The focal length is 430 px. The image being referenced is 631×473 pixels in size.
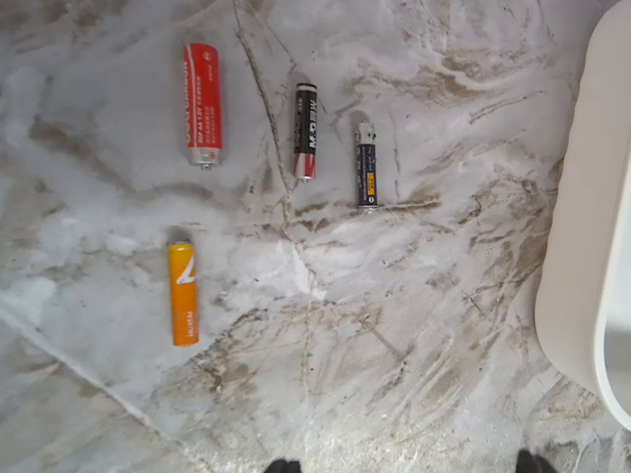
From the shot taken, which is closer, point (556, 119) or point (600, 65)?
point (600, 65)

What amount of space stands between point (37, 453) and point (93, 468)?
2.2cm

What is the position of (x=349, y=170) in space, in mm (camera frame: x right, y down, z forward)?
(19, -32, 220)

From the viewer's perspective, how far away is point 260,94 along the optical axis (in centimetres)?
21.3

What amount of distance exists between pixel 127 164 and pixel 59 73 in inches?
1.61

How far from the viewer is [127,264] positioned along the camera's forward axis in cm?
20.9

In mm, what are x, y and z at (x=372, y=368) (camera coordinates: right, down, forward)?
(31, 66, 227)

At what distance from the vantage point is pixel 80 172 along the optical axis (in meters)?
0.205

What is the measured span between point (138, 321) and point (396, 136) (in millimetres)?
146

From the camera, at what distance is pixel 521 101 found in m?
0.232

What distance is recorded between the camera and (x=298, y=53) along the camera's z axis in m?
0.214

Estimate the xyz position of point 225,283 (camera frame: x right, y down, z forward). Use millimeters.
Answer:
(-39, 21, 215)

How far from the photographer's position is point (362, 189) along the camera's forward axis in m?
0.213

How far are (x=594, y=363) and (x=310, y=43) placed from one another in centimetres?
20.0

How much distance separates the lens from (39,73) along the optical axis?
0.201 metres

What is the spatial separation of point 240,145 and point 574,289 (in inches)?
7.08

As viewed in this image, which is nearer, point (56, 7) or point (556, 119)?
point (56, 7)

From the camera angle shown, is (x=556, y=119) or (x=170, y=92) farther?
(x=556, y=119)

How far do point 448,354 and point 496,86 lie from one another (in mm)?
147

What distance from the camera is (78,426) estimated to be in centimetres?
21.0

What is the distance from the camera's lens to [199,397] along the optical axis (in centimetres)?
21.6
